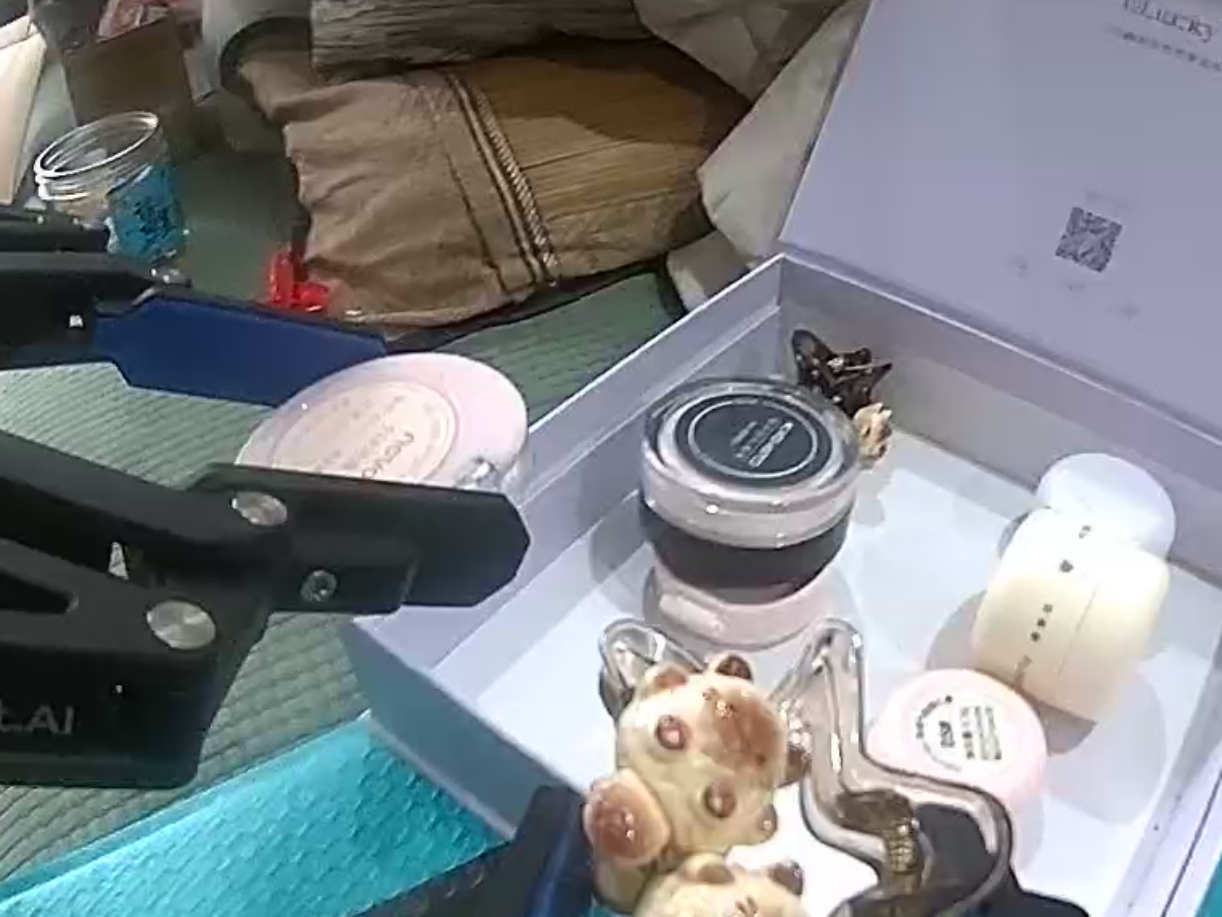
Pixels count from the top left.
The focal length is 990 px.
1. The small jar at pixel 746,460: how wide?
6.2 centimeters or so.
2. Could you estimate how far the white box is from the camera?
Maybe 28.2 centimeters.
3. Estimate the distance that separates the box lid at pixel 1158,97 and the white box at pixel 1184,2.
Just about 3.9 centimeters.
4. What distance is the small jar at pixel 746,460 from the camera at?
Approximately 28.3 centimeters.
